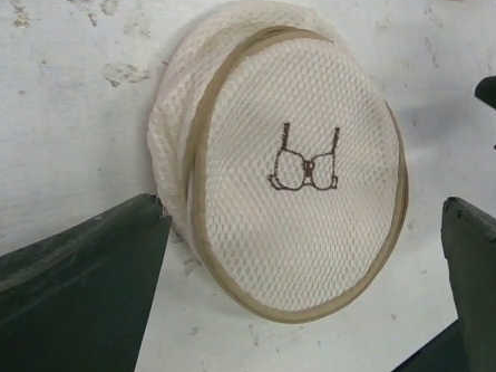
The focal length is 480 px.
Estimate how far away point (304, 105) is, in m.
0.27
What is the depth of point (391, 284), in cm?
35.9
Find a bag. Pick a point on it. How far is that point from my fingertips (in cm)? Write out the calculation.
Where the fingertips would meet: pixel (300, 205), depth ≈ 14.9 cm
Bag: pixel (279, 154), depth ≈ 26.0 cm
Ahead = object depth − fingertip depth = 26.0 − 14.9 = 11.1 cm
Right of the fingertips ≈ -1.5 cm
Down from the fingertips ≈ -1.4 cm
Distance = √(ahead² + right² + down²) = √(11.1² + (-1.5)² + (-1.4)²) = 11.3 cm
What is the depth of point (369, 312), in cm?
34.0
